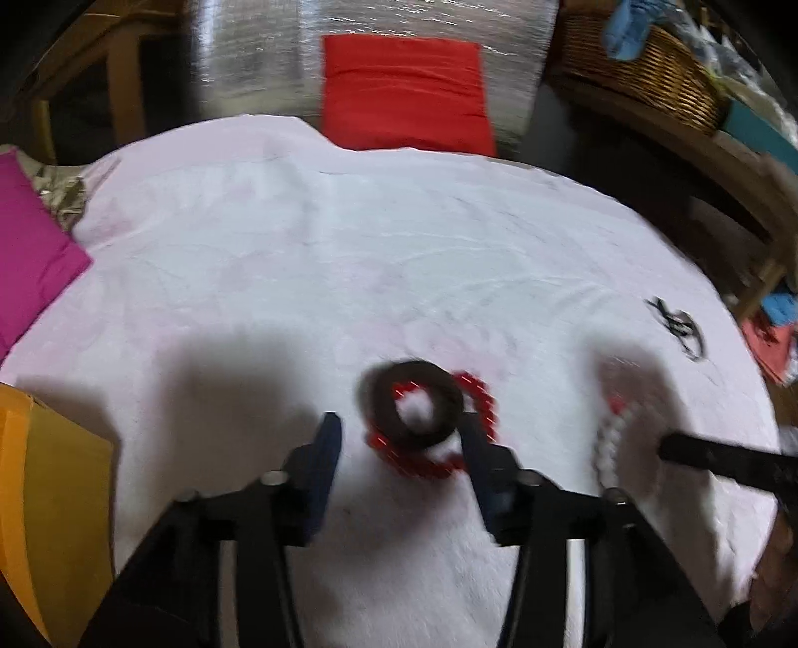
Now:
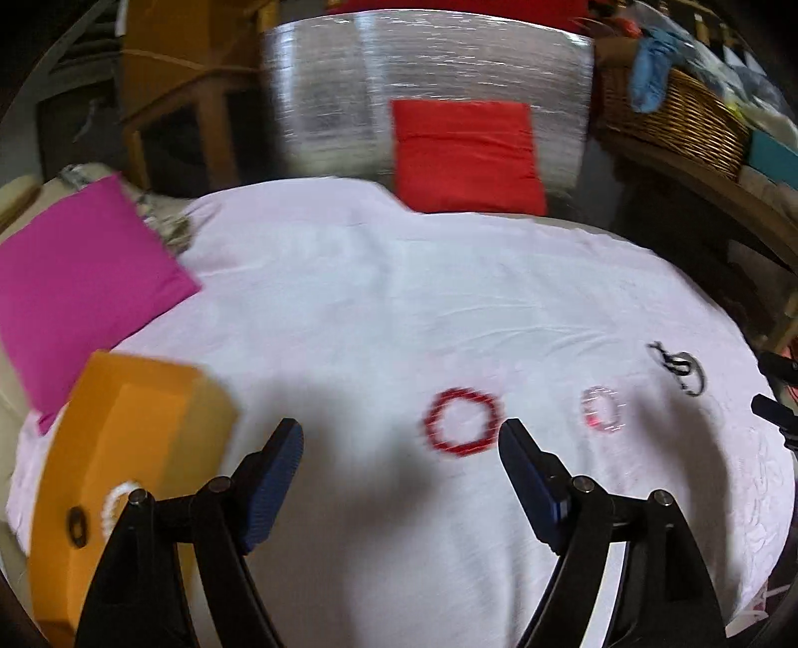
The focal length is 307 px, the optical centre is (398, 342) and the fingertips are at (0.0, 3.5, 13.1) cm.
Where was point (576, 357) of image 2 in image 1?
[583, 315]
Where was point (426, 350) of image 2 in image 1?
[375, 316]
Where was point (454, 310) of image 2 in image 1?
[405, 257]
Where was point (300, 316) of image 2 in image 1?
[195, 283]
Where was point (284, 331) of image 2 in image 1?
[171, 305]
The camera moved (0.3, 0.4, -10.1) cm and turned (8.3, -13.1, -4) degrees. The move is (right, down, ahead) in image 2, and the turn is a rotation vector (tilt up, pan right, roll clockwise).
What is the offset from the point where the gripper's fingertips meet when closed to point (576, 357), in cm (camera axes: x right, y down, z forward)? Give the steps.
In image 1: (583, 315)
Lens distortion: noticeable, but triangulation still works here
Corrected for the turn = (583, 315) rotated by (-8.3, 13.1, 4) degrees = (697, 377)
Shift in x = 697 - 576 = 121 px
Pixels from centre = 697 - 398 = 299 px
Depth = (focal length * move right - pixels from centre * move ahead) / shift = (307 * 0.3 - 299 * (-10.1)) / 121 = (92.1 - (-3019.9)) / 121 = 3112 / 121 = 25.7 cm
Right of the camera: about 17.0 cm
Down from the camera: about 1.4 cm
Offset = (right, down, depth) - fingertips = (17.0, 1.4, 25.7) - (0.0, 3.5, 13.1) = (17.0, -2.1, 12.6) cm
Between the fingers? no
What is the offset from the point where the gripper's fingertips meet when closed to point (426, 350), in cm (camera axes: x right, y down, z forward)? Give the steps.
In image 1: (375, 316)
Lens distortion: small
Corrected for the turn = (375, 316) rotated by (-8.3, 13.1, 4) degrees = (446, 362)
Shift in x = 446 - 426 = 20 px
Pixels from centre = 446 - 398 = 48 px
Depth = (focal length * move right - pixels from centre * move ahead) / shift = (307 * 0.3 - 48 * (-10.1)) / 20 = (92.1 - (-484.8)) / 20 = 576.9 / 20 = 28.8 cm
Right of the camera = (x - centre x) * depth / focal length = (426 - 398) * 28.8 / 307 = 2.6 cm
Down from the camera = (y - centre y) * depth / focal length = (350 - 342) * 28.8 / 307 = 0.8 cm
Offset = (right, down, depth) - fingertips = (2.6, 0.8, 28.8) - (0.0, 3.5, 13.1) = (2.6, -2.7, 15.7) cm
Between the fingers? no
